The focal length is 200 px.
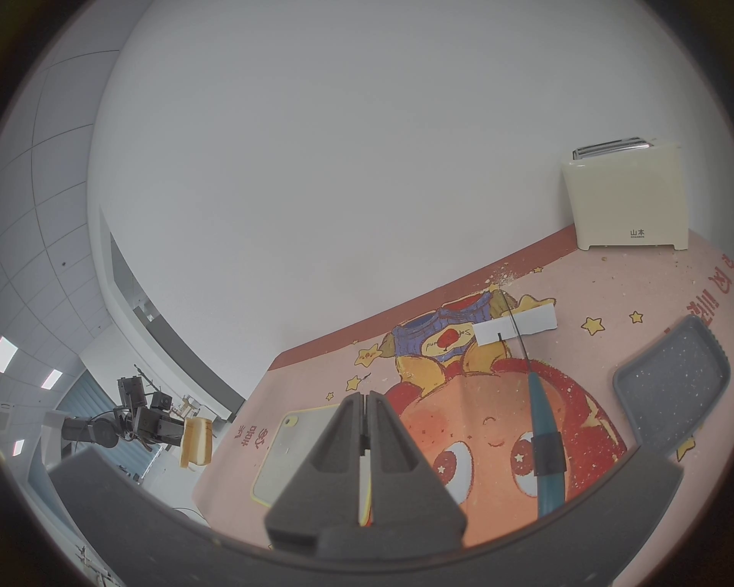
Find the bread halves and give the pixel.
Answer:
[198, 441]

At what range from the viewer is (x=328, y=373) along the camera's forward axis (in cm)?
45.0

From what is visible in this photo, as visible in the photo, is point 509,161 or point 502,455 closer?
point 502,455

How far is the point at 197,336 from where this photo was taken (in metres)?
0.968

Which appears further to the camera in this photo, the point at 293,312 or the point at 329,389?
the point at 293,312

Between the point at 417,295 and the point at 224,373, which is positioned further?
the point at 224,373

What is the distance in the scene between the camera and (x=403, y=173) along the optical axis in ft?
1.166

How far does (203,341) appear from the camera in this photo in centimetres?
97.1

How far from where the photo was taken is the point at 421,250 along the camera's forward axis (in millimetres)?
429

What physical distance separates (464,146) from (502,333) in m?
0.342

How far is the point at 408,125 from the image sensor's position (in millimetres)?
304

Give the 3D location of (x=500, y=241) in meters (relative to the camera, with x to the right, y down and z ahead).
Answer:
(0.291, -0.113, 0.374)

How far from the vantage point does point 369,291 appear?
0.516 metres

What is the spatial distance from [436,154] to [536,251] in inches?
11.21

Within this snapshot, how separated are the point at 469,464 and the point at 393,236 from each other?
1.361 ft

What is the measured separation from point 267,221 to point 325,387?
44.2cm

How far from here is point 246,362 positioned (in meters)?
0.917

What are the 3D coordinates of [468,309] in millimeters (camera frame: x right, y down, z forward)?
(189, 30, 343)
